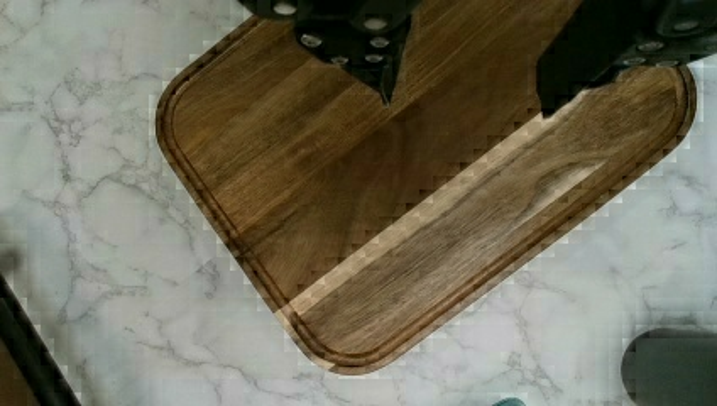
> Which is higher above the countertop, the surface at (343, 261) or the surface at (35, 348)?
surface at (35, 348)
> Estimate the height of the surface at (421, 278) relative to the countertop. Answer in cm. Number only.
1.5
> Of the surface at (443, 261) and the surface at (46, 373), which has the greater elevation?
surface at (46, 373)
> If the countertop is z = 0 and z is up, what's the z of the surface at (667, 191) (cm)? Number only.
0.0
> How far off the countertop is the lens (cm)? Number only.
45.2
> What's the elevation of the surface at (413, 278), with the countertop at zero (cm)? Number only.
1.5
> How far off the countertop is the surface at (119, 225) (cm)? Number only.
0.0
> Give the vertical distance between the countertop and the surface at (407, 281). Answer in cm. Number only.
1.5
